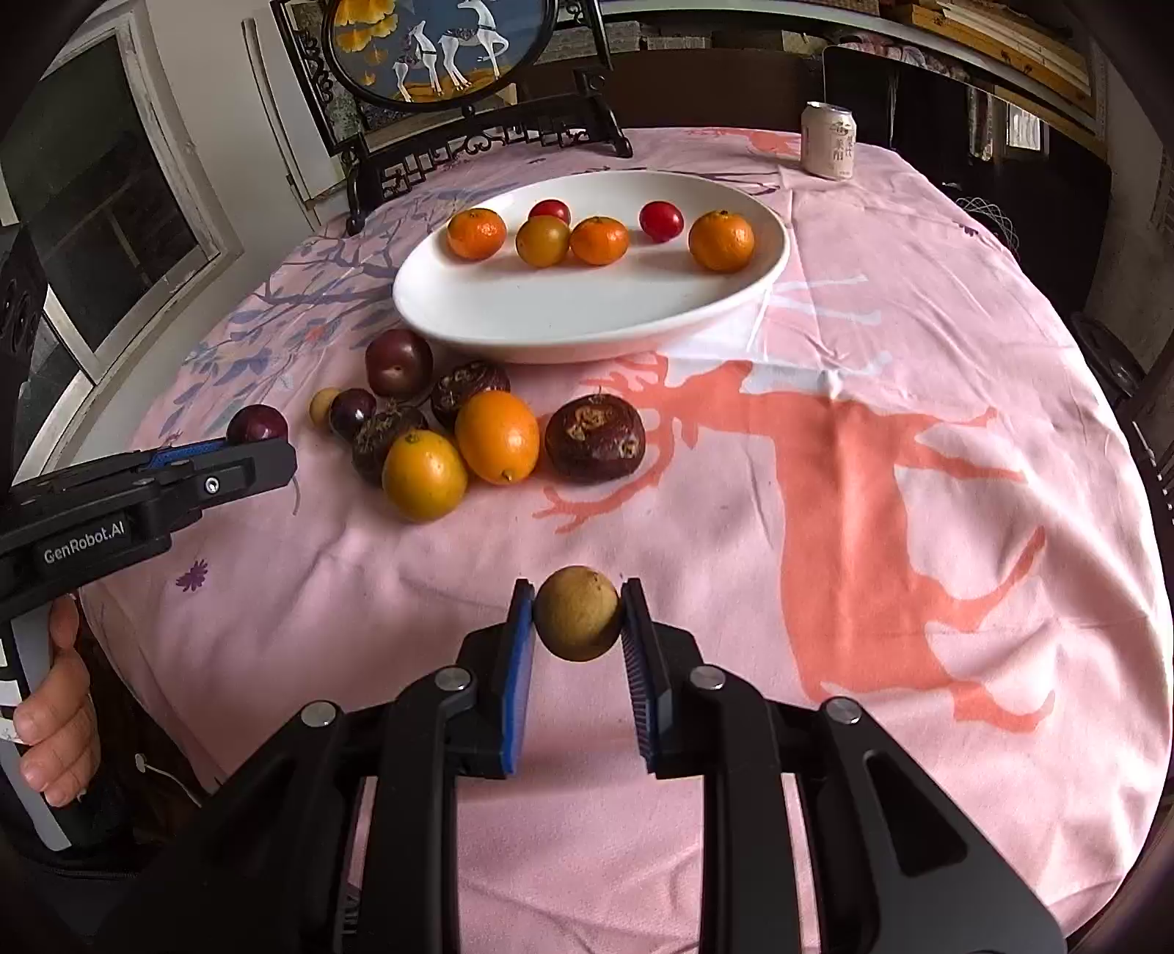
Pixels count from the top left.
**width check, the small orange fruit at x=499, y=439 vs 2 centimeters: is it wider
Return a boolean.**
true

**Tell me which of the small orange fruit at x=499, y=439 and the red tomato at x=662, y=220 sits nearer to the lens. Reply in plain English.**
Checking the small orange fruit at x=499, y=439 against the red tomato at x=662, y=220, the one with less depth is the small orange fruit.

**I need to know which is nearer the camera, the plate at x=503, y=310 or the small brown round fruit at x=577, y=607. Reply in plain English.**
Comparing how far the plate at x=503, y=310 and the small brown round fruit at x=577, y=607 are from the camera, the nearer is the small brown round fruit.

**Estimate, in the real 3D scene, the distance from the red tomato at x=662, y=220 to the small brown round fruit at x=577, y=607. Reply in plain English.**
Measured point to point, the red tomato at x=662, y=220 and the small brown round fruit at x=577, y=607 are 27.0 centimeters apart.

